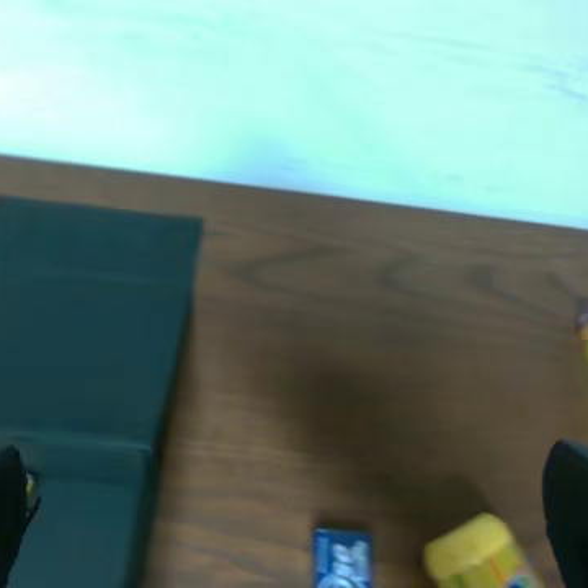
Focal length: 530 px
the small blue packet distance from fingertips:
28.4 centimetres
